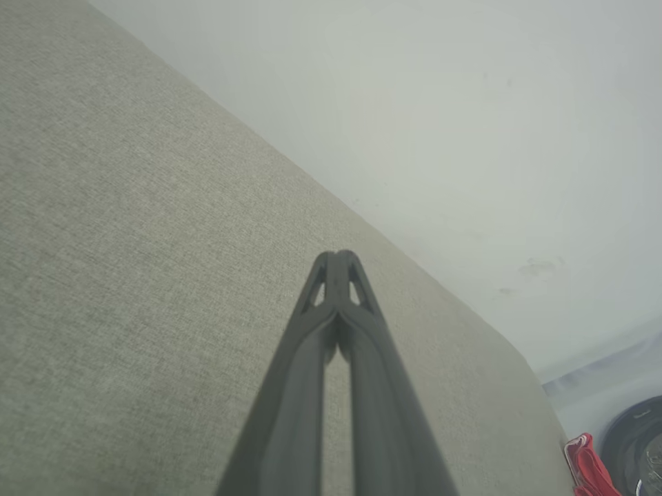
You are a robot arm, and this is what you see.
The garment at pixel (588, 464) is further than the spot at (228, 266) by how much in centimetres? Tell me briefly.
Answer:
21.7 cm more distance.
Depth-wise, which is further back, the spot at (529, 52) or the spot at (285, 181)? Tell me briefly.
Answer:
The more distant is the spot at (529, 52).
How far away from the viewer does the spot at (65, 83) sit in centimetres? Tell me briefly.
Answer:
Around 23.8 cm.
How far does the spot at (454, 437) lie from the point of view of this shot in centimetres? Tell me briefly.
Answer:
It's about 30.6 cm away.
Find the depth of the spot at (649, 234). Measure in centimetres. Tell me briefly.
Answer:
72.9 cm, roughly.
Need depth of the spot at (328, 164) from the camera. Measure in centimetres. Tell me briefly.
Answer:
Roughly 65.1 cm from the viewpoint.
